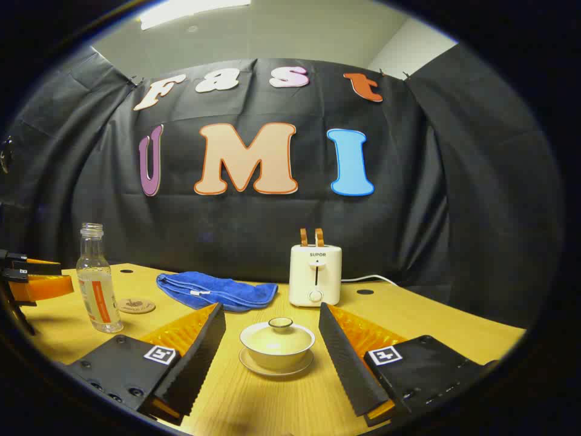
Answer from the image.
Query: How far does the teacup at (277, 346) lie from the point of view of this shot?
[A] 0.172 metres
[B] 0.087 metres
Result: [A] 0.172 metres
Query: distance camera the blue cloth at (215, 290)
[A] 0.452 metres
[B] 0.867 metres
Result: [A] 0.452 metres
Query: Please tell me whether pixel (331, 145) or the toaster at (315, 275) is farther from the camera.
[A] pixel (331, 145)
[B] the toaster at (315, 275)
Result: [A] pixel (331, 145)
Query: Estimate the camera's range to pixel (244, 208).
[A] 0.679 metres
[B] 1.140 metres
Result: [A] 0.679 metres
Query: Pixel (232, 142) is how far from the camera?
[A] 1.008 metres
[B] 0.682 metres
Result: [B] 0.682 metres
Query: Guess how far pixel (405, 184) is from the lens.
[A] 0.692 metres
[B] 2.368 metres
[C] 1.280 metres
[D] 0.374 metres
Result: [A] 0.692 metres
